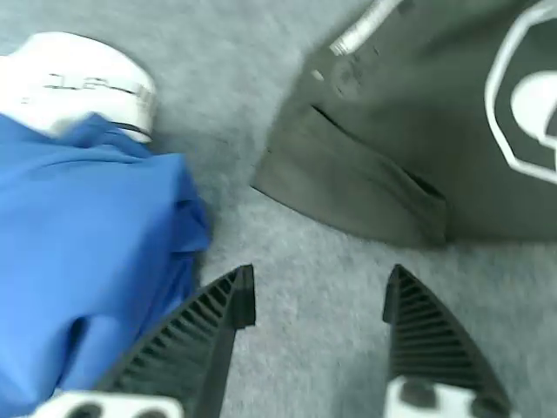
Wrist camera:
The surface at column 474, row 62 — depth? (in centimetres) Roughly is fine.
around 24 centimetres
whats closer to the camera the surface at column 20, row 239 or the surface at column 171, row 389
the surface at column 171, row 389
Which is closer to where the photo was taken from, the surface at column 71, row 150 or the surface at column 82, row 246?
the surface at column 82, row 246
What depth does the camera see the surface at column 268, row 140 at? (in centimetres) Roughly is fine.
around 27 centimetres
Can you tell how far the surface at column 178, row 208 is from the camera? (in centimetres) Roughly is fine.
around 18 centimetres
